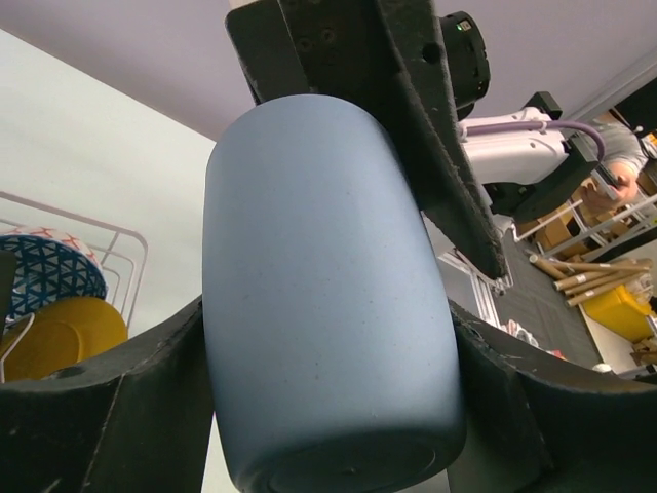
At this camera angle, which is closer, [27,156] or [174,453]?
[174,453]

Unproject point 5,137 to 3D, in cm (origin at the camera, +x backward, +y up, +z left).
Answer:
(-50.0, 14.2, 41.1)

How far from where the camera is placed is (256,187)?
0.114 m

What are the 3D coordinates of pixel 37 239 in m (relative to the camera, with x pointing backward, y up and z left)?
(-0.381, 0.010, 0.283)

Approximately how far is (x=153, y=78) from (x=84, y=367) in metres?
0.750

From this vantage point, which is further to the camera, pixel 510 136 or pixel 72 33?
pixel 72 33

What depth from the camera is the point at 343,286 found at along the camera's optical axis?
0.093m

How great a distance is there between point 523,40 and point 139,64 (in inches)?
25.82

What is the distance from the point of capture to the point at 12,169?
0.485 m

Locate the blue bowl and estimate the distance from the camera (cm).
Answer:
(41, 271), 39.3 cm

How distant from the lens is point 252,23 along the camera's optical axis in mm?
148

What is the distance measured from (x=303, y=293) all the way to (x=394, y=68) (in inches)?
3.70

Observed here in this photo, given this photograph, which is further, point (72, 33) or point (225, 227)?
point (72, 33)

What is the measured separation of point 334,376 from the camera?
84 mm

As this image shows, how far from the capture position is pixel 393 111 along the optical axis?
0.147m

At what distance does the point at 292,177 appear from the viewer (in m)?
0.112

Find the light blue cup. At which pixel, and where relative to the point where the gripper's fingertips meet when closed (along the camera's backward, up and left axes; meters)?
(329,298), offset (0.058, 0.007, -0.001)

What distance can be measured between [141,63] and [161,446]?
2.459 ft

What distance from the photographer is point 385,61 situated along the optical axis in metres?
0.145
